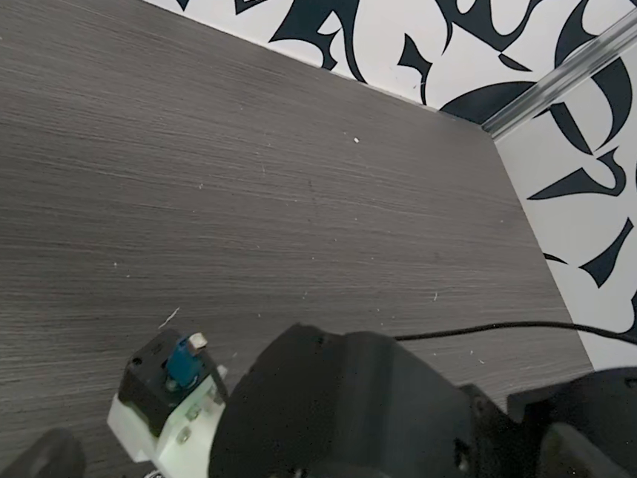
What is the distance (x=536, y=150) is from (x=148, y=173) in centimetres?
77.0

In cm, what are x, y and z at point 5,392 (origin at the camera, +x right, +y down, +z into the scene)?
(-19.2, 8.6, 31.0)

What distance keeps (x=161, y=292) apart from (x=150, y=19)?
11.52 inches

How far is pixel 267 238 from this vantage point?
49.3 cm

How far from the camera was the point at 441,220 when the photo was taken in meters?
0.71

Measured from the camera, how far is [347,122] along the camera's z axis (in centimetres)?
66.9

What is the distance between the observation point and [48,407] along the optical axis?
0.32 metres

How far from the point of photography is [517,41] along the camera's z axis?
795 mm

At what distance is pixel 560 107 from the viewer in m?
0.92

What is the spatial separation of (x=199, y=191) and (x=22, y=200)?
15.1 centimetres

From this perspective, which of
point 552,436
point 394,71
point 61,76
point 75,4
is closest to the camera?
point 552,436

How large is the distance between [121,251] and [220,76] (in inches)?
9.57

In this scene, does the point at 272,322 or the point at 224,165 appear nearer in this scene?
the point at 272,322

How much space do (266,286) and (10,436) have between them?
22.4cm

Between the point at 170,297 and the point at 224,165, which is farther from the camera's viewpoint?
the point at 224,165

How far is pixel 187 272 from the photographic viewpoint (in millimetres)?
423

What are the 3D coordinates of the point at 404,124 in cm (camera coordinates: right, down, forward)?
(13.3, -17.0, 76.4)

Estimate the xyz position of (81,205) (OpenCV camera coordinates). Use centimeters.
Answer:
(-18.7, -2.6, 38.5)

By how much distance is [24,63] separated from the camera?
401 millimetres

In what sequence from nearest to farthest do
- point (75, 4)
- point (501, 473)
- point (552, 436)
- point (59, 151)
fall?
point (552, 436)
point (501, 473)
point (59, 151)
point (75, 4)

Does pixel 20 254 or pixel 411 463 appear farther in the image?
pixel 20 254

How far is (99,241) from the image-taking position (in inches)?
15.12

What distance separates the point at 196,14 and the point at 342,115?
0.742 feet
